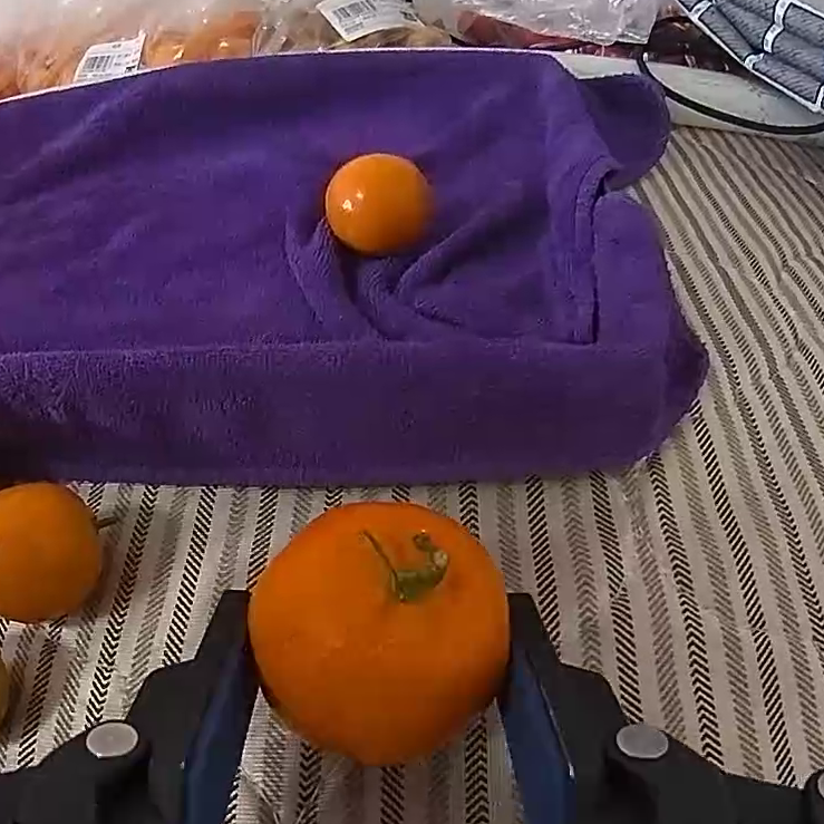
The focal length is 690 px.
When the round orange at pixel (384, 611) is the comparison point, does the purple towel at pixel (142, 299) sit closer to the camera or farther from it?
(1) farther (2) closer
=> 1
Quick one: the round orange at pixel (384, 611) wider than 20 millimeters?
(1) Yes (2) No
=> 1
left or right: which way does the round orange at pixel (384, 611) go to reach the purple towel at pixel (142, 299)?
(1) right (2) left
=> 2
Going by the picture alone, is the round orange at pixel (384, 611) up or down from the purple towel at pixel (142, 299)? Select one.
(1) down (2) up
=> 1
